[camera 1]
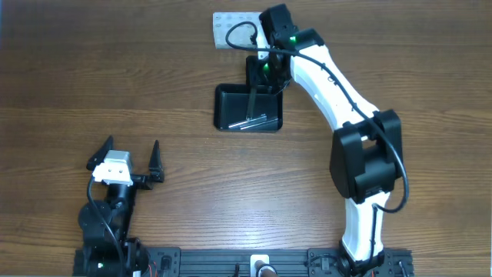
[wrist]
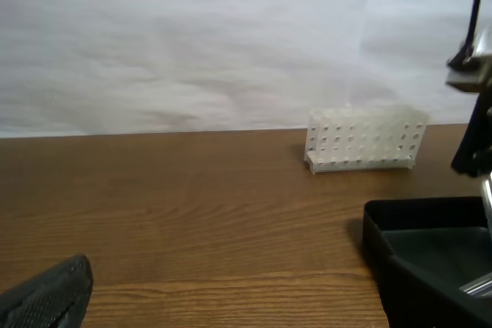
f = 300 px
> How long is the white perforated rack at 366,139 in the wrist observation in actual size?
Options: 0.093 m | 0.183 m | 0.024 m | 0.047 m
0.183 m
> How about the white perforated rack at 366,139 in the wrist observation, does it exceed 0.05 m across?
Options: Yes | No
Yes
